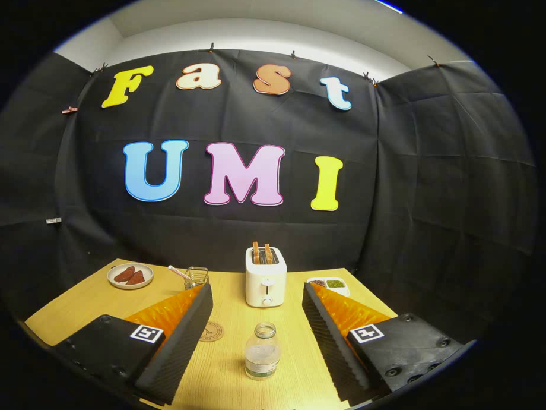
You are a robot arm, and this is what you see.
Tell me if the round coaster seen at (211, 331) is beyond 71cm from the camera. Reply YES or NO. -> NO.
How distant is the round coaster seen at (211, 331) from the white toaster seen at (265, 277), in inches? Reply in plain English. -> A straight line from the white toaster seen at (265, 277) to the round coaster seen at (211, 331) would be 9in long.
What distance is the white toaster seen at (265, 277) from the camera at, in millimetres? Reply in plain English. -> Measured from the camera, the white toaster seen at (265, 277) is 518mm away.
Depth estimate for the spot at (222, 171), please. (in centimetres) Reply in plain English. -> The camera sees the spot at (222, 171) at a depth of 81cm.
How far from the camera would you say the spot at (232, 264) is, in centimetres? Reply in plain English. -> The distance from the camera to the spot at (232, 264) is 86cm.
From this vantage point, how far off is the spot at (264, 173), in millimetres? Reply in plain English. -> The distance from the camera to the spot at (264, 173) is 847mm.
